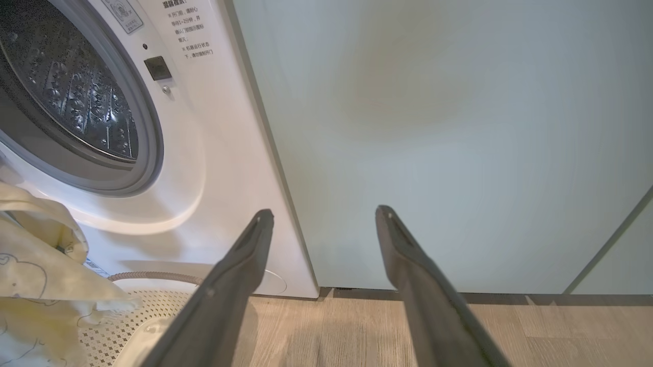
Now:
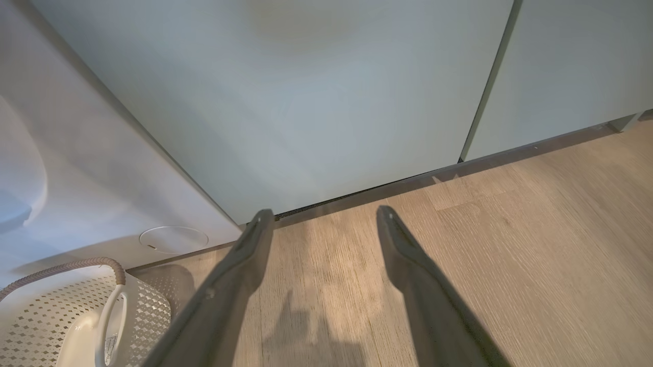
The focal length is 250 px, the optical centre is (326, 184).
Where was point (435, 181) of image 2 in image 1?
[529, 302]
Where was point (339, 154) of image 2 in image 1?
[442, 253]
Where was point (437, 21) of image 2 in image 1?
[583, 169]
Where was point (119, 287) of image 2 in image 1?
hidden
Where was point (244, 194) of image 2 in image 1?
[338, 261]
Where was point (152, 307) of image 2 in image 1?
hidden
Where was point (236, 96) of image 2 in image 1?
[376, 188]
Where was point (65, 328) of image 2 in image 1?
[138, 324]
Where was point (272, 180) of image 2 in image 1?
[369, 257]
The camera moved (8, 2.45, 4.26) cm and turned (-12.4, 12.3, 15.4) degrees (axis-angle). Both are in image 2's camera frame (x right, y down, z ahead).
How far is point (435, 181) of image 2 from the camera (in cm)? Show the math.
Match in image 1: (529, 302)
Lens distortion: too large to triangulate
Depth by eye ≈ 53.8 cm
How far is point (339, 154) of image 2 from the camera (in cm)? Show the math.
Match in image 1: (442, 253)
Lens distortion: small
Corrected for the turn = (442, 253) rotated by (12.4, -12.3, -15.4) degrees = (386, 172)
Parallax in x = 386 − 339 = 47 px
Pixels from centre = 386 − 326 = 60 px
Depth = (focal length × move right − pixels from centre × move ahead) ÷ parallax = (250 × 8 − 60 × 4.26) ÷ 47 = (2000 − 255.6) ÷ 47 = 1744.4 ÷ 47 = 37.1 cm
